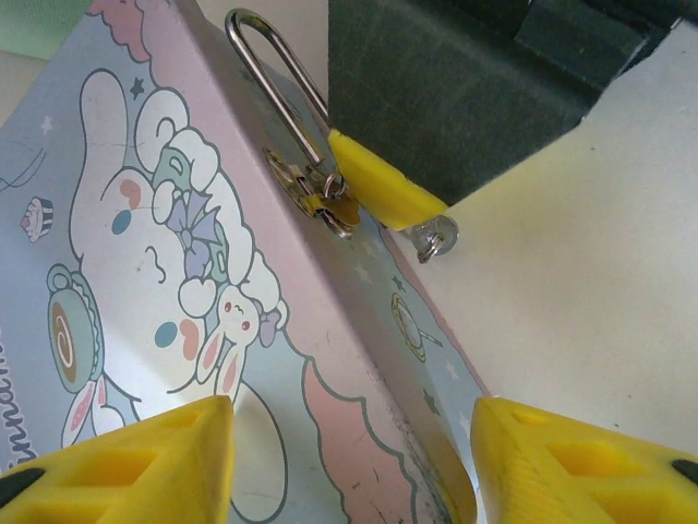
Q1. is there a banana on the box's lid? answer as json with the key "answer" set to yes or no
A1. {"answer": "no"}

Q2. The point at (x=529, y=178) — depth, in meters? Just the number.
A2. 0.137

Q3. When you look at this photo, can you tell me which of the two, the spot at (x=329, y=206) or the point at (x=410, y=504), is positioned farther away from the camera that took it?
A3. spot at (x=329, y=206)

Q4. Is the point at (x=680, y=218) or is the point at (x=157, y=475) the farther one from the camera?
A4. point at (x=680, y=218)

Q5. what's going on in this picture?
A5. a gripper with yellow fingertips is over a pastel box with a white cartoon character on it, near a metal latch on the box's side.

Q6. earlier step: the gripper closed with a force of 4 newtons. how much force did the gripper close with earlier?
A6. it closed with a force of 4 newtons.

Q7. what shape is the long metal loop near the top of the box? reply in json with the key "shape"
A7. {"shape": "elongated u"}

